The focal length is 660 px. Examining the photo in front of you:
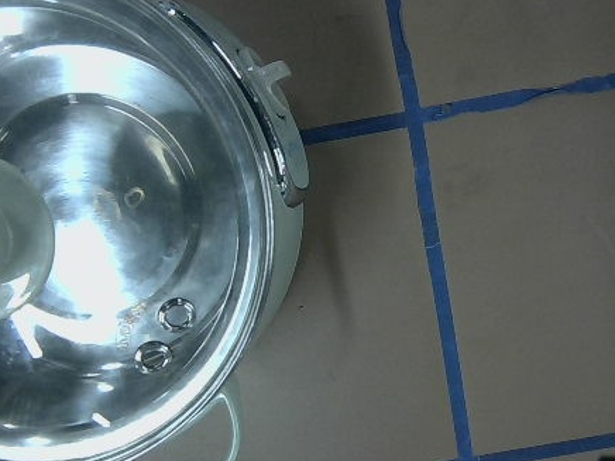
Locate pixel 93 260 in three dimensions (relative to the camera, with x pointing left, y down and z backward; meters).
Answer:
(0.120, 0.017, -0.377)

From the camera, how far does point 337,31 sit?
1.341 feet

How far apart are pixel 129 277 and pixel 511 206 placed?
0.238 meters

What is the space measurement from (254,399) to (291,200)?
0.183m

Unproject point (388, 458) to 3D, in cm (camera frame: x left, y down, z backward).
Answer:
(-5.5, 15.5, -44.2)

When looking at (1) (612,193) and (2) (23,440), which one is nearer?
(2) (23,440)

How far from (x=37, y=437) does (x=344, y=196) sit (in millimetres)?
220

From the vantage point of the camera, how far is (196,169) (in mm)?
365

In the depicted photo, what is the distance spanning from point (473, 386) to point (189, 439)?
7.65 inches

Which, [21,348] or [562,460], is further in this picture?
[562,460]

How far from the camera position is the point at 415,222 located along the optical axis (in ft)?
1.380

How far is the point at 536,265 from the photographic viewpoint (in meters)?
0.419

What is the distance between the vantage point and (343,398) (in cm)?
43.8

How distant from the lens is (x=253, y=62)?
31.4 cm

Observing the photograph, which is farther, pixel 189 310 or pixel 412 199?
pixel 412 199

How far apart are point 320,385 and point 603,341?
0.620 ft

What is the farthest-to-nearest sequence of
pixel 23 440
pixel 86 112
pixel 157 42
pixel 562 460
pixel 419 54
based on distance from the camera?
pixel 562 460 > pixel 419 54 > pixel 86 112 > pixel 23 440 > pixel 157 42

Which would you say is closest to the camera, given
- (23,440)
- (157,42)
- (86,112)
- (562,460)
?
(157,42)

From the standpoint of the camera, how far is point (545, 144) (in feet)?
1.342

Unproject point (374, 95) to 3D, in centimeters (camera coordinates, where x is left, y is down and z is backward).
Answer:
(-4.2, -8.5, -41.2)

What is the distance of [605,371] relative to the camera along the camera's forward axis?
1.393 ft

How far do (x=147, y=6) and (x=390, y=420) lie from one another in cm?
29.9

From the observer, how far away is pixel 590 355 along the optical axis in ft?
1.392
